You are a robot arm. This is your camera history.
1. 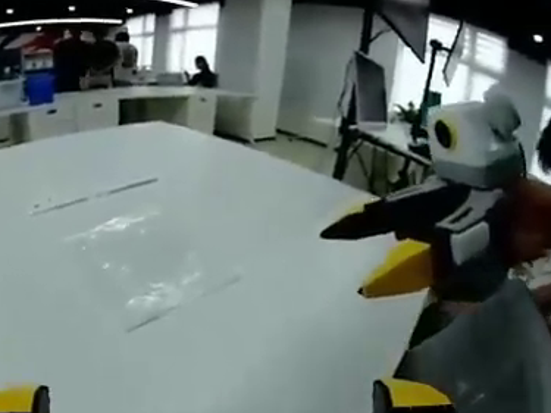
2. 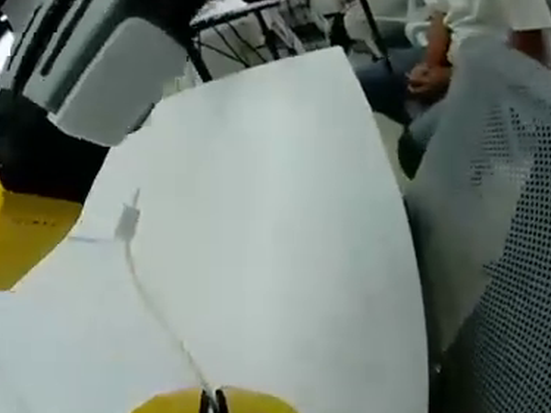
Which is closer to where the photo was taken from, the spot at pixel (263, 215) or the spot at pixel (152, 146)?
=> The spot at pixel (263, 215).
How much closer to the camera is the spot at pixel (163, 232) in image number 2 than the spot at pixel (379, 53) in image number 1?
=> 3.57 meters.
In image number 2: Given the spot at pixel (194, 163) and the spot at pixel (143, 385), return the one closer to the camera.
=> The spot at pixel (143, 385).
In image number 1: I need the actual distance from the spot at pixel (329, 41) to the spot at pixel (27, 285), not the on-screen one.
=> Around 5.01 meters.
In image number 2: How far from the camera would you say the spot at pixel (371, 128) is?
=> Around 0.38 meters.
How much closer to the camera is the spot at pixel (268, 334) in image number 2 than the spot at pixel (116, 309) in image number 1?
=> 0.07 meters.
